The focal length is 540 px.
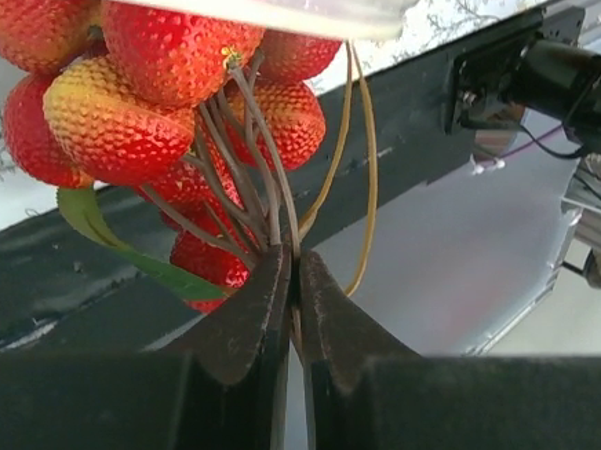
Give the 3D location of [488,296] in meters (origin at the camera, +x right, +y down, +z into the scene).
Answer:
(0.261, 0.099, 0.756)

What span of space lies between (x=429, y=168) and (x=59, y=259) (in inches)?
12.35

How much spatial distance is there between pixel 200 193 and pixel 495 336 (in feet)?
2.670

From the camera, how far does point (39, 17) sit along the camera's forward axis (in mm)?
134

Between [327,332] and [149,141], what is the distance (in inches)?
2.93

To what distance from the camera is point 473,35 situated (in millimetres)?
418

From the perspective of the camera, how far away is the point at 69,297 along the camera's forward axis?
0.287 meters

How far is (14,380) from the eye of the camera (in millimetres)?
33

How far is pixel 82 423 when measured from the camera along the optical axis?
0.031 meters

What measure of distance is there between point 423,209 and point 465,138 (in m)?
0.075

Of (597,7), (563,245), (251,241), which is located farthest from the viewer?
(563,245)

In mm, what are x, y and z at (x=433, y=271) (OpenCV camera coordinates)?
(144, 50, 589)

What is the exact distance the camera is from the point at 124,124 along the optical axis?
131mm

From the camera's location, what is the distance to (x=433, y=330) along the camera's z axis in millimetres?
679

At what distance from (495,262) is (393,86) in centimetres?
40.4

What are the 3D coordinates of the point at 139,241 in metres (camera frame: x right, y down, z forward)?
(-0.088, 0.009, 0.299)

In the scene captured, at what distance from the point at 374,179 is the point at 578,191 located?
49.8cm

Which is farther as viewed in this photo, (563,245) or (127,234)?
(563,245)

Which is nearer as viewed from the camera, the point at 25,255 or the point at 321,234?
the point at 25,255

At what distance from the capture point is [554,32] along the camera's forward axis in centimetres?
49.0

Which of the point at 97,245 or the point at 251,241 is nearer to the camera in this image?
the point at 251,241

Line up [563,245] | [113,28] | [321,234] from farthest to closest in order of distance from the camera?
1. [563,245]
2. [321,234]
3. [113,28]

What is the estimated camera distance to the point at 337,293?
0.105 metres
